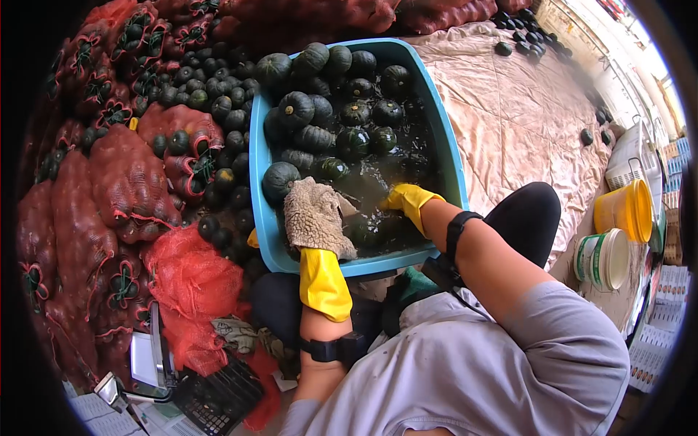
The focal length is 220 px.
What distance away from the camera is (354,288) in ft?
2.366

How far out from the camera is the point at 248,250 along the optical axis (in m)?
0.704

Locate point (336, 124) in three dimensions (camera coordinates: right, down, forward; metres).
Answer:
(-0.050, -0.231, 0.543)

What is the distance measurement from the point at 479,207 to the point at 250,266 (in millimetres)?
833

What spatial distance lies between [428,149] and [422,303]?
0.349m

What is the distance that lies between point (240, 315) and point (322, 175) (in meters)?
0.597

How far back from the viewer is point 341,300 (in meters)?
0.331

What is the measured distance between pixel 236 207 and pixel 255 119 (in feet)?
1.287

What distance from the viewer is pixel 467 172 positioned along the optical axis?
2.389 ft

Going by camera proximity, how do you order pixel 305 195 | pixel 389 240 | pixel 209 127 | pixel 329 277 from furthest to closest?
1. pixel 209 127
2. pixel 389 240
3. pixel 305 195
4. pixel 329 277

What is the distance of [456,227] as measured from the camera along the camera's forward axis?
304mm

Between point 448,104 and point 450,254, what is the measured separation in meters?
0.685

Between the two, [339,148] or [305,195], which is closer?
[305,195]

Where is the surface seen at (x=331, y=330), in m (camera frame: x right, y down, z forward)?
(-0.038, 0.180, 0.310)

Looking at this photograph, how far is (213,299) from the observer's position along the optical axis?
2.001ft

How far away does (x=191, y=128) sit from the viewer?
63.8cm

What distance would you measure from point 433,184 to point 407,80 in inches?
11.29

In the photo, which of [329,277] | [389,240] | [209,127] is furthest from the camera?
[209,127]

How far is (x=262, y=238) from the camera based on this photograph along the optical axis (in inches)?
17.56

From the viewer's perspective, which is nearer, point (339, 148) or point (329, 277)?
point (329, 277)

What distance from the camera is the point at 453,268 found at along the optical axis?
30.6cm

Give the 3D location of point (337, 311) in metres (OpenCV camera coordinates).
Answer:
(-0.030, 0.148, 0.318)
